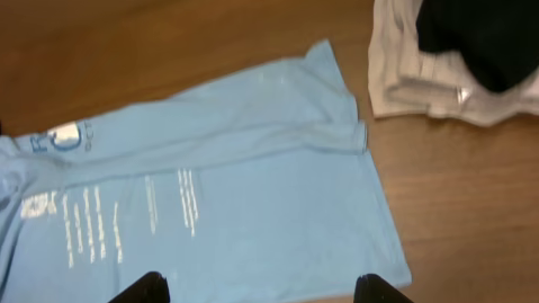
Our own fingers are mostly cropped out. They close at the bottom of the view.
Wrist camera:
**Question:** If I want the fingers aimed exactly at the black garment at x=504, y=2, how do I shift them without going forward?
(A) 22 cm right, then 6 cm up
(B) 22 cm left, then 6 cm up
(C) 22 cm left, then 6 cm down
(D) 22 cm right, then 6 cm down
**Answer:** A

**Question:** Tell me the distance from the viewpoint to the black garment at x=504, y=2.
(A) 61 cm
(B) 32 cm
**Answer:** B

